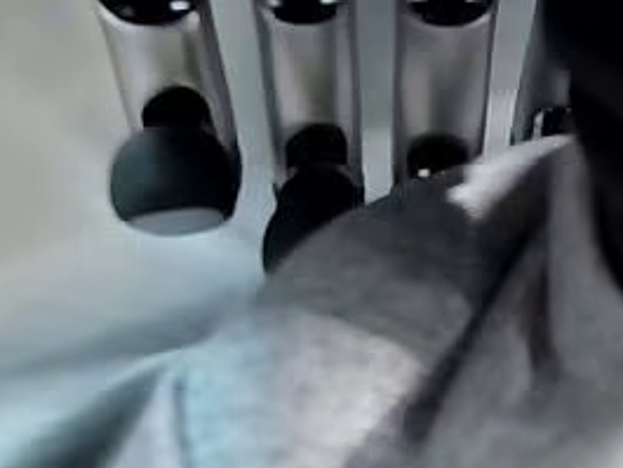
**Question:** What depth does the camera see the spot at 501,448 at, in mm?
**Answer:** That's 71 mm.

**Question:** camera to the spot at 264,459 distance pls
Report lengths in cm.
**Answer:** Approximately 7.7 cm.

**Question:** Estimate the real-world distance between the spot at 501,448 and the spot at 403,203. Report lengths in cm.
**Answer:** About 3.4 cm.

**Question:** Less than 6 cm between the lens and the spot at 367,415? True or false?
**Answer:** false

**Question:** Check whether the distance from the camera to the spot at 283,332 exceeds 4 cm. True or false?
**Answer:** true

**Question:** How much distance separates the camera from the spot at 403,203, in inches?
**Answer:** Looks like 3.6 in.

